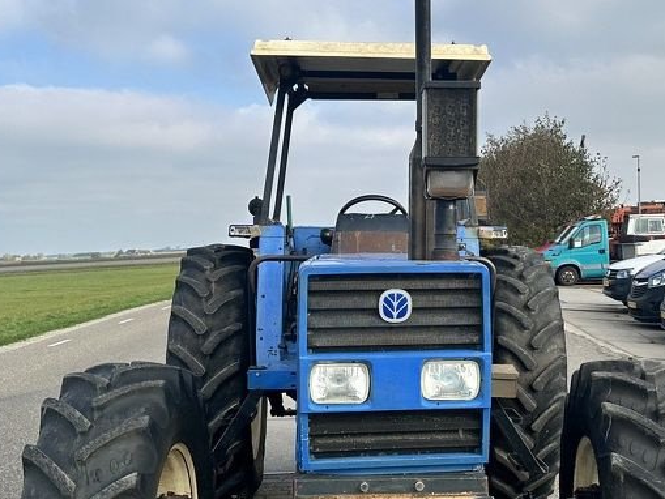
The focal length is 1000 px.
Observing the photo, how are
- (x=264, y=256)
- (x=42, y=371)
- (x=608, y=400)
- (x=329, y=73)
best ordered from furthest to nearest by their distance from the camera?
1. (x=42, y=371)
2. (x=329, y=73)
3. (x=264, y=256)
4. (x=608, y=400)

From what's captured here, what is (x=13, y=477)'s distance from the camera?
722cm

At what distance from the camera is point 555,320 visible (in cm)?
476

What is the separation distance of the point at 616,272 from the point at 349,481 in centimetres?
1895

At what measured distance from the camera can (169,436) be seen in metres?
3.33

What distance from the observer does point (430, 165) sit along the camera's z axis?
327 centimetres

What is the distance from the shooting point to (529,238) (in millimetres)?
46437

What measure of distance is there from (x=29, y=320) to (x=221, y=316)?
817 inches

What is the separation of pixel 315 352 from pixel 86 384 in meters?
0.77

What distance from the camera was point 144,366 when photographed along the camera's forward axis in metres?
3.51

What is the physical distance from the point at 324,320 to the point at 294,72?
3027 millimetres

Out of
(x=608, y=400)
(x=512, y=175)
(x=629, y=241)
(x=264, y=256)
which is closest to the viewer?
(x=608, y=400)

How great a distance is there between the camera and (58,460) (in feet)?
10.2

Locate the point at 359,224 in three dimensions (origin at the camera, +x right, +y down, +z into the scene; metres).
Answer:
(0.16, -0.14, 5.65)

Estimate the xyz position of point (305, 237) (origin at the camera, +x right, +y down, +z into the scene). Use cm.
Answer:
(-17, -8, 643)

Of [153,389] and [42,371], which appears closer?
[153,389]

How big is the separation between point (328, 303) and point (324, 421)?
41cm

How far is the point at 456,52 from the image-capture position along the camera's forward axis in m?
5.66

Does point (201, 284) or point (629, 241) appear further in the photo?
point (629, 241)

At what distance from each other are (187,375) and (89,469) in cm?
62

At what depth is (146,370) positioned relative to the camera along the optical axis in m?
3.48

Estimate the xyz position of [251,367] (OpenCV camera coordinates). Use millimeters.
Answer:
(-394, 580, 4895)

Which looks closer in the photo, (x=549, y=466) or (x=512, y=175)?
(x=549, y=466)
